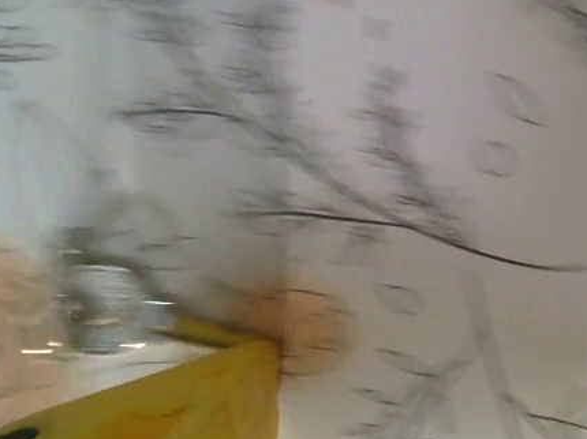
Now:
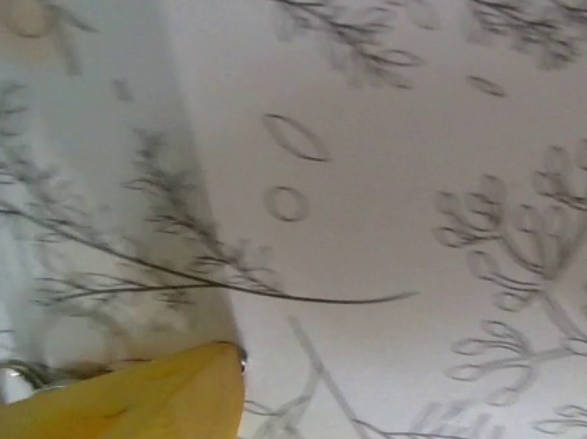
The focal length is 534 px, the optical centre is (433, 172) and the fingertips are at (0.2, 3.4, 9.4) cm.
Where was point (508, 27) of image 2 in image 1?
out of view
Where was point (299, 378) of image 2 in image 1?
[459, 339]
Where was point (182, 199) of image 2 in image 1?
[406, 137]
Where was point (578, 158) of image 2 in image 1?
out of view
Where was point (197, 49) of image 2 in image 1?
[454, 7]
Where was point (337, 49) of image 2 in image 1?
[570, 31]
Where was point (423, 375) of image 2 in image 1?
[578, 356]
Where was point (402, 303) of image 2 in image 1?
[575, 275]
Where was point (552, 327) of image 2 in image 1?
out of view
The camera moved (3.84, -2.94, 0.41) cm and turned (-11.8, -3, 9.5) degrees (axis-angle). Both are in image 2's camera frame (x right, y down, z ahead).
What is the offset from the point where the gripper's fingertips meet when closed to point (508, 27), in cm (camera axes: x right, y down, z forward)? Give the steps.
Match in image 1: out of view, so can't triangulate
Estimated depth: about 8.3 cm
Right of the camera = (x - centre x) * depth / focal length = (508 - 433) * 8.3 / 534 = 1.2 cm
Down from the camera = (y - centre y) * depth / focal length = (27 - 172) * 8.3 / 534 = -2.3 cm
From the fingertips = (right, down, depth) - fingertips = (1.2, -2.3, 8.3) - (0.2, 3.4, 9.4) = (1.0, -5.7, -1.1) cm
Would the fingertips close on that exact spot? no
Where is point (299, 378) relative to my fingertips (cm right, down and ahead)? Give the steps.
Match in image 1: (459, 339)
Lens distortion: small
Without the rotation = (459, 339) rotated by (11.8, 3, -9.5) degrees = (503, 217)
Shift in x = 503 - 299 = 204 px
Pixels from centre = 503 - 433 = 70 px
Depth = (focal length * move right - pixels from centre * move ahead) / shift = (534 * 3.84 - 70 * 0.41) / 204 = (2050.56 - 28.7) / 204 = 2021.86 / 204 = 9.9 cm
Right of the camera = (x - centre x) * depth / focal length = (299 - 433) * 9.9 / 534 = -2.5 cm
Down from the camera = (y - centre y) * depth / focal length = (378 - 172) * 9.9 / 534 = 3.8 cm
From the fingertips = (right, down, depth) - fingertips = (-2.5, 3.8, 9.9) - (0.2, 3.4, 9.4) = (-2.7, 0.4, 0.5) cm
Would the fingertips close on that exact spot? maybe
